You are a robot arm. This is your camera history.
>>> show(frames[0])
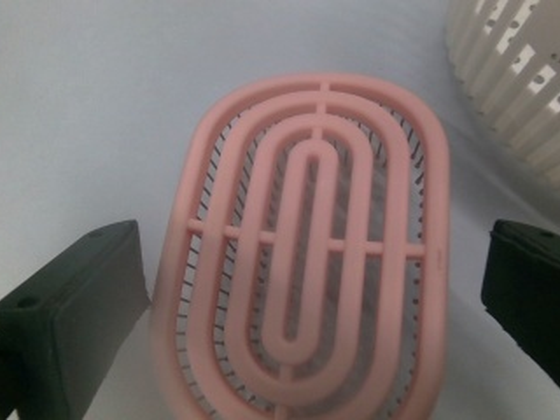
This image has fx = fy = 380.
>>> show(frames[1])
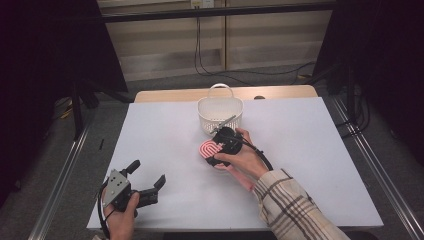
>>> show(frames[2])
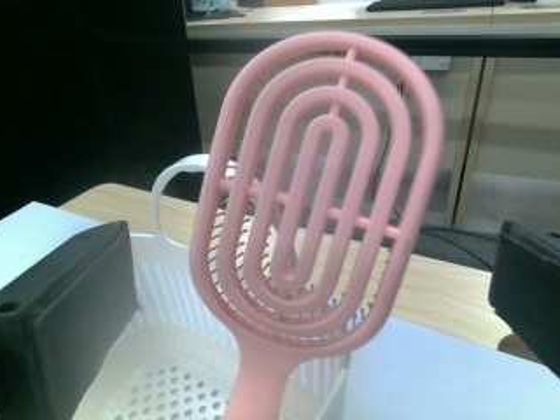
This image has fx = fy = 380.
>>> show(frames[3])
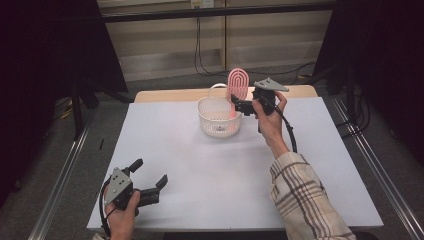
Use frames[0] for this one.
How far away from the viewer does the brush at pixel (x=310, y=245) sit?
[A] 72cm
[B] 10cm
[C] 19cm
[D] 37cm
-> B
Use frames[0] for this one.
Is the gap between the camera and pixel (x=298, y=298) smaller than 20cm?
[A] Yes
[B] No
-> A
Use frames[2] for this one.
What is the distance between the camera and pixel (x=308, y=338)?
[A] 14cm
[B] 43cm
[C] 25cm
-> A
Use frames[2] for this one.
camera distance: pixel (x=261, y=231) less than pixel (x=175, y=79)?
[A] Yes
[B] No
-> A
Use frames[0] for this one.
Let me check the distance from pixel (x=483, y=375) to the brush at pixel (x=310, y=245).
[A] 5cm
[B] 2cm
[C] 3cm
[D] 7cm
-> D
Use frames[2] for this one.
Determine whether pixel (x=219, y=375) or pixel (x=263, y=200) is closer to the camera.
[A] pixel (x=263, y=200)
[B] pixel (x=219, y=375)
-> A
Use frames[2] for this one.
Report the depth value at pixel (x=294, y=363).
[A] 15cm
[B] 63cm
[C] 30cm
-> A
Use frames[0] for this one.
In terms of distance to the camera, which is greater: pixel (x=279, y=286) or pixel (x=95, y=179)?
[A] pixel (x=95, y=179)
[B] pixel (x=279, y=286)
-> A
